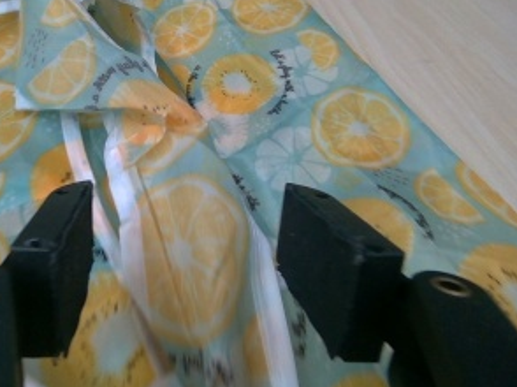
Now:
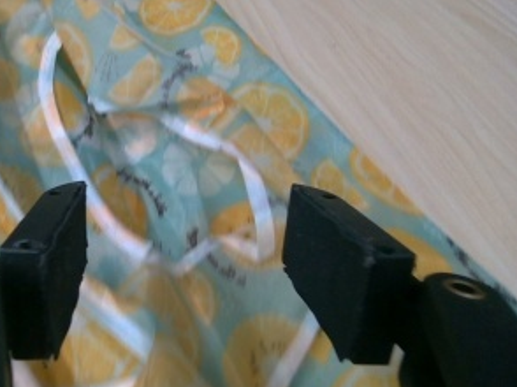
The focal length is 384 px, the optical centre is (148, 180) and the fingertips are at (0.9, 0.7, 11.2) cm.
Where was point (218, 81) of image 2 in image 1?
[315, 83]
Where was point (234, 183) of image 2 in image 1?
[331, 182]
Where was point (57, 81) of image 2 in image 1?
[156, 70]
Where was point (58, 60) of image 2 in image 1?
[157, 50]
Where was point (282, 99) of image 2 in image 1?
[381, 106]
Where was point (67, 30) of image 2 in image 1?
[162, 22]
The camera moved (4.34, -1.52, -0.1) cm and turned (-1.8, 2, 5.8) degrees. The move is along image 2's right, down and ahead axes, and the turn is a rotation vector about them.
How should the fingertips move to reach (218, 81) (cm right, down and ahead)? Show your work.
Match in image 1: (315, 83)
Lens distortion: small
Without the rotation = (315, 83) rotated by (1.8, -2, -5.8) degrees = (290, 56)
Shift in x = 290 − 218 = 72 px
Pixels from centre = 290 − 148 = 142 px
Depth = (focal length × move right − pixels from centre × move ahead) / shift = (384 × 4.34 − 142 × (-0.1)) / 72 = (1666.56 − (-14.2)) / 72 = 1680.76 / 72 = 23.3 cm
Right of the camera = (x − centre x) × depth / focal length = (218 − 148) × 23.3 / 384 = 4.2 cm
Down from the camera = (y − centre y) × depth / focal length = (81 − 180) × 23.3 / 384 = -6.0 cm
From the fingertips = (right, down, depth) − fingertips = (4.2, -6.0, 23.3) − (0.9, 0.7, 11.2) = (3.3, -6.7, 12.1) cm
Would closing now pinch that exact spot? no
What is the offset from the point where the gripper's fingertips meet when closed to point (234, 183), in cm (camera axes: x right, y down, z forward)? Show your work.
Match in image 1: (331, 182)
Lens distortion: small
Without the rotation = (331, 182) rotated by (1.8, -2, -5.8) degrees = (314, 152)
Shift in x = 314 − 234 = 80 px
Pixels from centre = 314 − 148 = 166 px
Depth = (focal length × move right − pixels from centre × move ahead) / shift = (384 × 4.34 − 166 × (-0.1)) / 80 = (1666.56 − (-16.6)) / 80 = 1683.16 / 80 = 21.0 cm
Right of the camera = (x − centre x) × depth / focal length = (234 − 148) × 21.0 / 384 = 4.7 cm
Down from the camera = (y − centre y) × depth / focal length = (183 − 180) × 21.0 / 384 = 0.2 cm
From the fingertips = (right, down, depth) − fingertips = (4.7, 0.2, 21.0) − (0.9, 0.7, 11.2) = (3.8, -0.5, 9.8) cm
Would closing now pinch that exact spot? no
